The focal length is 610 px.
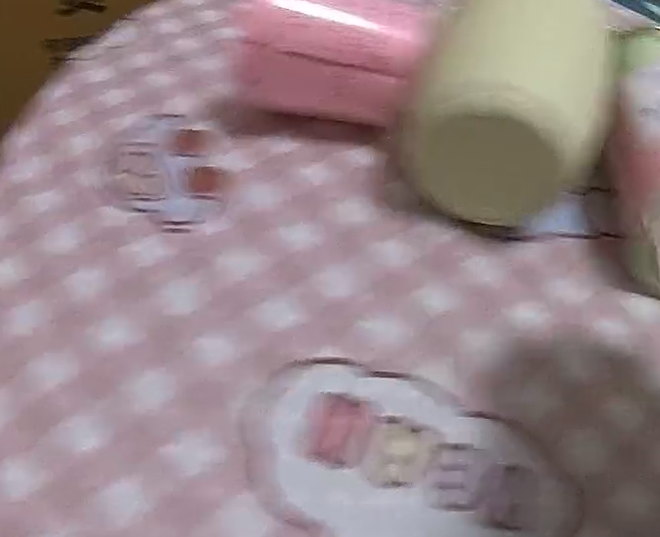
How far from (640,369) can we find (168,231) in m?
0.183

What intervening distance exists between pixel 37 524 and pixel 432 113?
0.177m

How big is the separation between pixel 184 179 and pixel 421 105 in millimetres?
95

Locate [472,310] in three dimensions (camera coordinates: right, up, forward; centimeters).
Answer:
(5.0, -1.5, 21.0)

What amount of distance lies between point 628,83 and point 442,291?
0.136m

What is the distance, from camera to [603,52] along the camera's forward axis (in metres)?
0.236

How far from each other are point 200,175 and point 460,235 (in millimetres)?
106

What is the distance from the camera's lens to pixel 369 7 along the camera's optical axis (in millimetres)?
230

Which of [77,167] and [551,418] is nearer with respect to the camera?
[551,418]

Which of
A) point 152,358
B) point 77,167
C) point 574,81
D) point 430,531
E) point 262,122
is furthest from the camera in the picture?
point 262,122

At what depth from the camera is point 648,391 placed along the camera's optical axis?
0.643ft

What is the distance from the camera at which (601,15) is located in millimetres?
241

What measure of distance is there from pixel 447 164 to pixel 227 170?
8.8cm

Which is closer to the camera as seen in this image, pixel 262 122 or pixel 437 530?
pixel 437 530

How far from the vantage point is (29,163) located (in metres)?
0.235

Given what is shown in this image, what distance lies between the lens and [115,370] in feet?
0.588

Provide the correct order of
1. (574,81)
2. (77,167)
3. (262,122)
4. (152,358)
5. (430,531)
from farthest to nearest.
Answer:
(262,122) → (77,167) → (574,81) → (152,358) → (430,531)

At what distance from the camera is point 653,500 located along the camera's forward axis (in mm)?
168

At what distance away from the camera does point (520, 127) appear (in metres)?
0.191

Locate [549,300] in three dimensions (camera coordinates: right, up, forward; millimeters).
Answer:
(82, -11, 218)

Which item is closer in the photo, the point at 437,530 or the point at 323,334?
the point at 437,530

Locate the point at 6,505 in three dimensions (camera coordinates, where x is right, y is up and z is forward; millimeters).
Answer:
(-98, -59, 148)

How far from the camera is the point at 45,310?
19.1 cm
